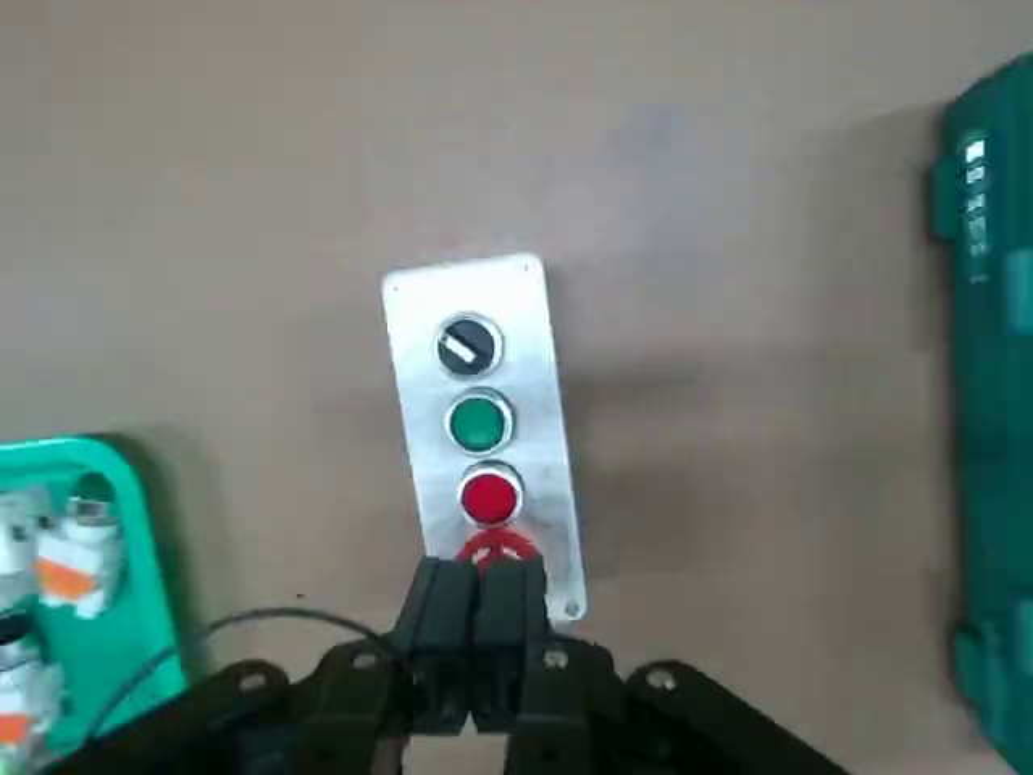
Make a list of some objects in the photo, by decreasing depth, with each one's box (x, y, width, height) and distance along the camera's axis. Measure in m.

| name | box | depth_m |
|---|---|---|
| green plastic tray | [0, 438, 186, 316] | 0.391 |
| white orange plastic part | [36, 517, 88, 101] | 0.350 |
| green plastic tray | [933, 55, 100, 720] | 0.272 |
| silver control panel | [383, 253, 203, 369] | 0.253 |

